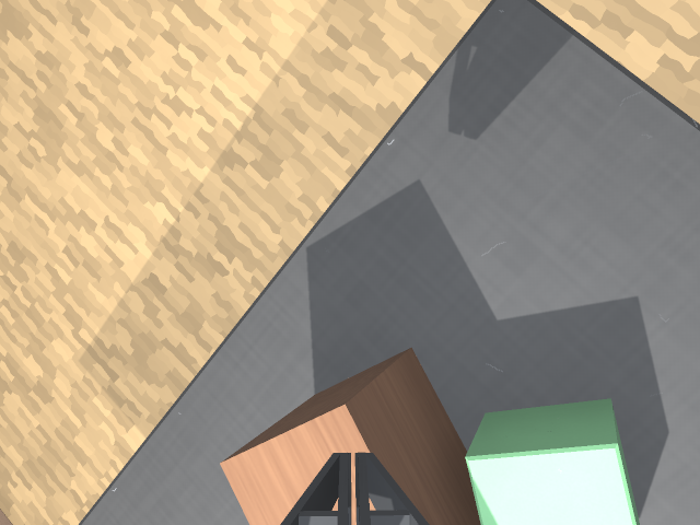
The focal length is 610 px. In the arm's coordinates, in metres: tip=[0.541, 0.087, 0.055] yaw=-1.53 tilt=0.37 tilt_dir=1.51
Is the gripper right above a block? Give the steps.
Block: at (360, 423)
Spot straight below the gripper: (442, 366)
Error right in the image ≈ -0.008 m
Error up in the image ≈ 0.000 m
Image right, in the arm's axes = (cos(yaw), sin(yaw)) = (cos(-1.53), sin(-1.53)) = (0.041, -0.999)
Image up, in the arm's axes = (-sin(yaw), cos(yaw)) = (0.999, 0.041)
Move = error right × image right + error up × image up = -0.008 × (0.041, -0.999) + 0.000 × (0.999, 0.041) = (0.000, 0.008) m
Goal = tip + move = (0.541, 0.087) + (0.000, 0.008) = (0.541, 0.095) m
Length of the move = √(0.000² + 0.008²) = 0.008 m
Lined up (within 0.02 m)? 0.008 < 0.02, so yes
